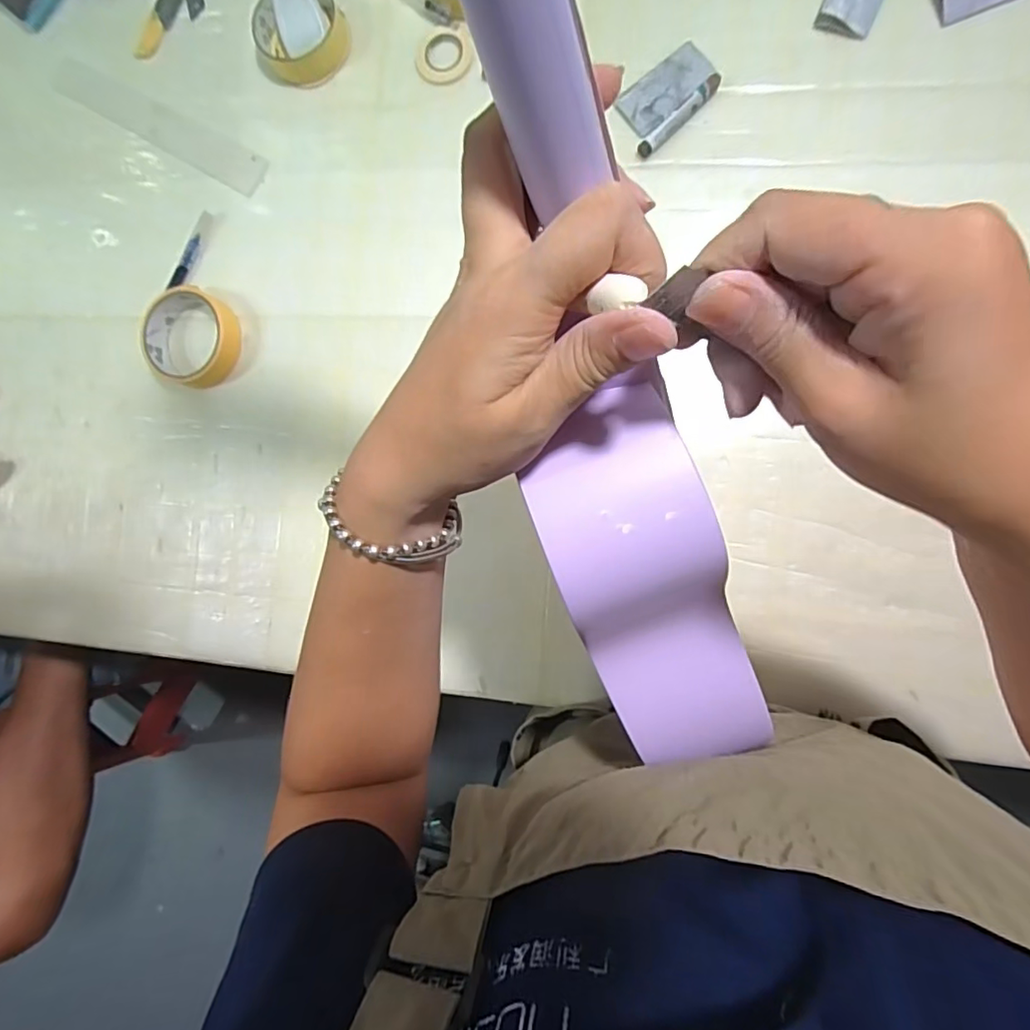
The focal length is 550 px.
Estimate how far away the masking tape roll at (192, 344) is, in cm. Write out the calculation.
Opposite edges: (140, 337), (243, 337)
Actual span ≈ 9.4 cm
Span in pixels = 243 - 140 = 103 px
Distance = focal length · actual span / span in pixels = 550 · 9.4 / 103 = 50.2 cm
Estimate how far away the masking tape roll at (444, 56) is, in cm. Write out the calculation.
Opposite edges: (415, 56), (473, 56)
Actual span ≈ 5.1 cm
Span in pixels = 473 - 415 = 58 px
Distance = focal length · actual span / span in pixels = 550 · 5.1 / 58 = 48.4 cm
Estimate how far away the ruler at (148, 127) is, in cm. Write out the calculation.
Opposite edges: (58, 69), (262, 180)
Actual span ≈ 22.0 cm
Span in pixels = √((262 - 58)² + (180 - 69)²) = 232 px
Distance = focal length · actual span / span in pixels = 550 · 22.0 / 232 = 52.2 cm
